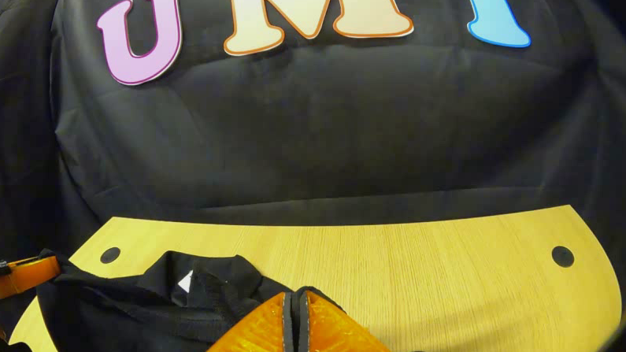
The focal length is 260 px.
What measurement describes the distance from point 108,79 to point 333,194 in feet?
2.10

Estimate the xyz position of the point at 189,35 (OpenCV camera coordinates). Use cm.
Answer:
(-23.8, -33.6, 41.5)

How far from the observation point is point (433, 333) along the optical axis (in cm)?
20.6

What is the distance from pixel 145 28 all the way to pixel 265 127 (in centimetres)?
40.3

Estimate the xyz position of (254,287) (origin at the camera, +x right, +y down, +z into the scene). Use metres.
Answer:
(-0.069, 0.152, 0.283)

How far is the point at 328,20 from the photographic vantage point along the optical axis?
397 mm

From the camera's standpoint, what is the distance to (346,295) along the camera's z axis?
0.28m

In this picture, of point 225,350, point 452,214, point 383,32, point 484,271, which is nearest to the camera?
point 225,350

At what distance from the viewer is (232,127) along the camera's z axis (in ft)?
1.63

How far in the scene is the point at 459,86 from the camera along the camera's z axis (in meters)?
0.42

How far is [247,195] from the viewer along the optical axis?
0.56 metres

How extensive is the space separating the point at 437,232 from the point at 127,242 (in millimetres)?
573

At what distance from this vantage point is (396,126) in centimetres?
47.2

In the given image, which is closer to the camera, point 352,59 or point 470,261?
point 470,261

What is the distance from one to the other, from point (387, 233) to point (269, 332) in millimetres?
320

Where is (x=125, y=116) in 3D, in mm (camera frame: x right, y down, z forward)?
(-447, -181, 498)

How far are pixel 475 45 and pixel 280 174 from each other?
51.8 centimetres

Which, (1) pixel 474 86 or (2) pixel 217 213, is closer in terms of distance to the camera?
(1) pixel 474 86

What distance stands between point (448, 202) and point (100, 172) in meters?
0.93

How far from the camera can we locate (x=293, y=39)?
16.38 inches

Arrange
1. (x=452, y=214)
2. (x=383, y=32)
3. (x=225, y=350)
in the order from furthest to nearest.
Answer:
(x=452, y=214)
(x=383, y=32)
(x=225, y=350)

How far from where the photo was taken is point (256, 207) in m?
0.57

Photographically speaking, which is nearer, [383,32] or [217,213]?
[383,32]
